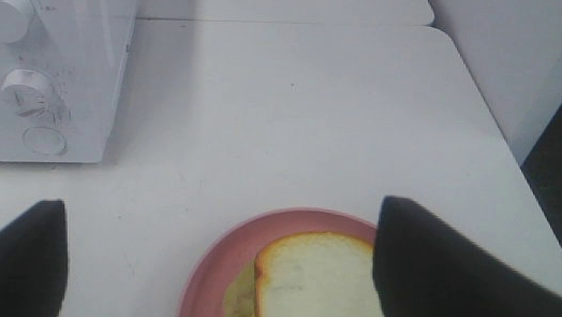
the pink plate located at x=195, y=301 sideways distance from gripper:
1.5 cm to the left
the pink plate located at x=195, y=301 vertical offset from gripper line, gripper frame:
20.9 cm down
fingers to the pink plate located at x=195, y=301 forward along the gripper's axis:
21.5 cm
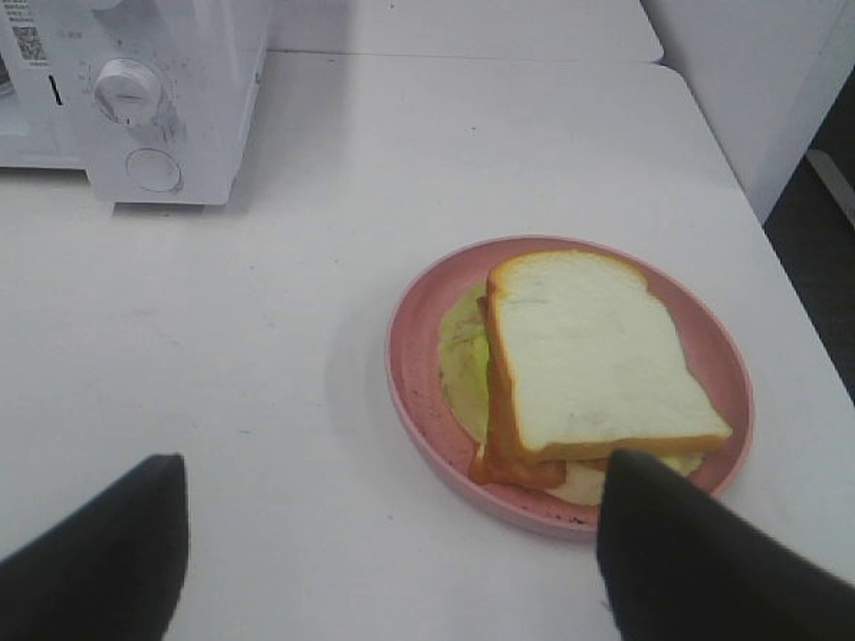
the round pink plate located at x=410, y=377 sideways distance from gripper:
1.5 cm to the right
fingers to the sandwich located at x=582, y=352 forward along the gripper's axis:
25.2 cm
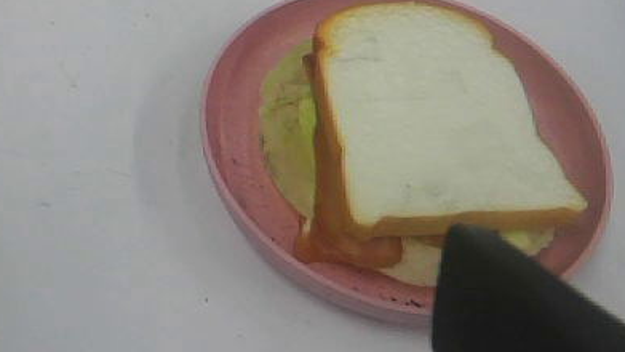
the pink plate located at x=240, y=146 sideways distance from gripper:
2.3 cm to the right
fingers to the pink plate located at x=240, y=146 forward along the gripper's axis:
28.1 cm
